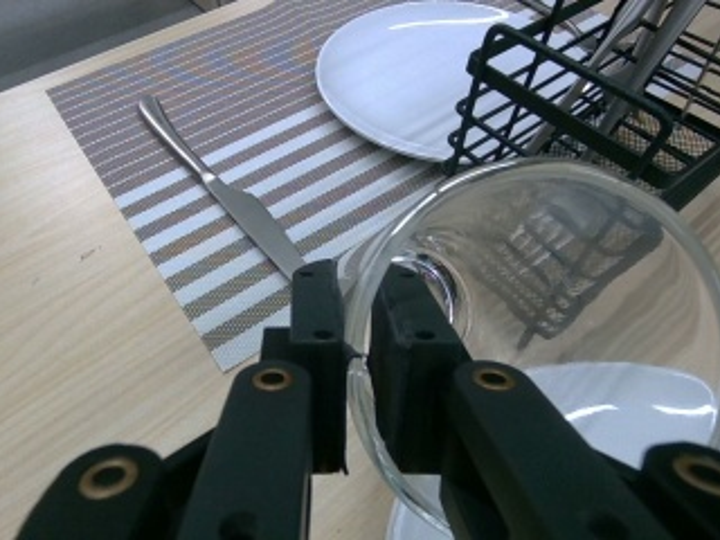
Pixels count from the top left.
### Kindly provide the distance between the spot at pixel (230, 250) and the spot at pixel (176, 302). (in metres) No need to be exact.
~0.04 metres

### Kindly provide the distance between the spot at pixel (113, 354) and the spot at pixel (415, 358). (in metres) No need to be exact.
~0.22 metres

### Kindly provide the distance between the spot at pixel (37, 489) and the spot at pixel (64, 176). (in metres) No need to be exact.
~0.21 metres

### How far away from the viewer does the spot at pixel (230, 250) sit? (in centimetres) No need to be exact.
~29 centimetres

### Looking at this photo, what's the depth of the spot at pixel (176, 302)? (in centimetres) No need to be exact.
~27 centimetres

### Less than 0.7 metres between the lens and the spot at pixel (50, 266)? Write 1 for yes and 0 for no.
1

